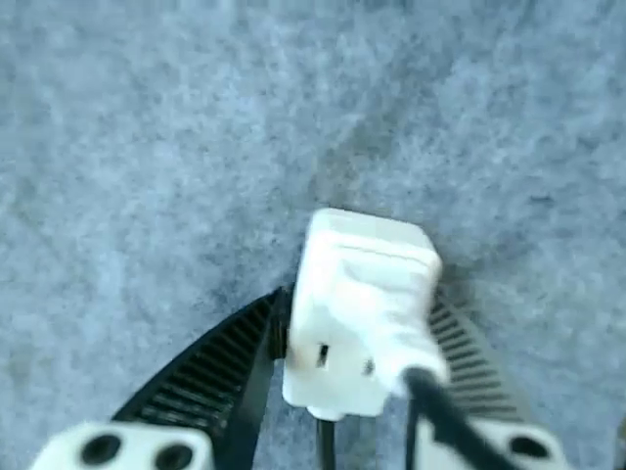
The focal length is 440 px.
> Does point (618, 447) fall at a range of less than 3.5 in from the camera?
nope
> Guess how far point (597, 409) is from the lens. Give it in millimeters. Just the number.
123
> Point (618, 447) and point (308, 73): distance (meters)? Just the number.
0.136
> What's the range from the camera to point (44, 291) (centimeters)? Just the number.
13.9
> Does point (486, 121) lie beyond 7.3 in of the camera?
nope
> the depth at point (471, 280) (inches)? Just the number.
4.5
